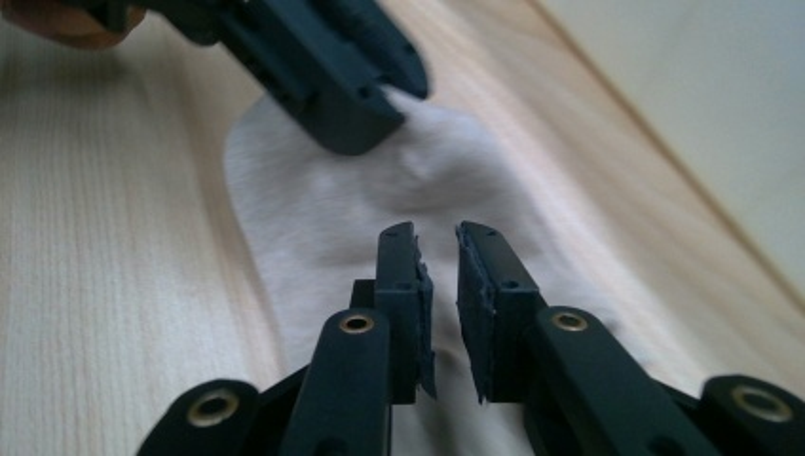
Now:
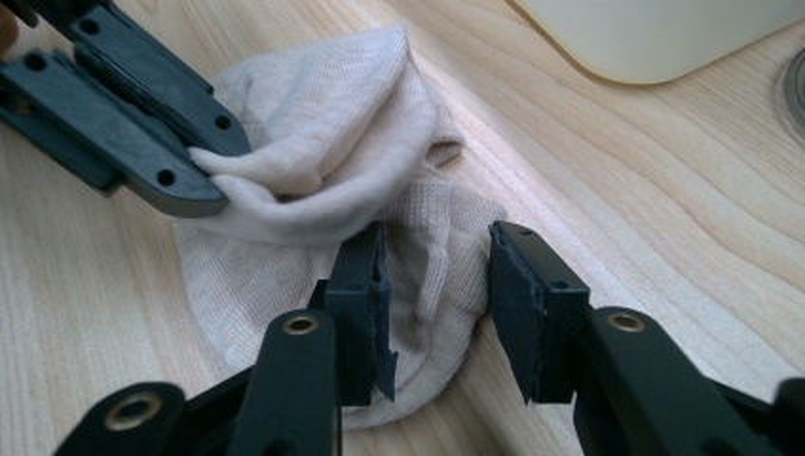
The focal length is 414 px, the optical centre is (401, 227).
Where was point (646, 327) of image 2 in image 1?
on the gripper
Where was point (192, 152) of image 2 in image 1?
moved
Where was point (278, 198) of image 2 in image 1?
moved
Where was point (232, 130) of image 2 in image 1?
moved
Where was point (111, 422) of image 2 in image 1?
on the gripper
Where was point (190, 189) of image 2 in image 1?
moved
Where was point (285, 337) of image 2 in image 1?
on the gripper
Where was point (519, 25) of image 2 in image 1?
[722, 235]
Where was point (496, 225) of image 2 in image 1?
on the gripper
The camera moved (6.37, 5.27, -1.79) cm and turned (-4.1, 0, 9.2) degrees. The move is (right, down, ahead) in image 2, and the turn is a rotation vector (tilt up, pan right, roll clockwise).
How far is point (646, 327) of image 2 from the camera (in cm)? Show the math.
Match in image 1: it moves with the camera, so can't triangulate
Depth ≈ 5.9 cm
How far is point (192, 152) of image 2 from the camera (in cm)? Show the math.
Match in image 1: it moved, so can't triangulate
Depth ≈ 8.4 cm
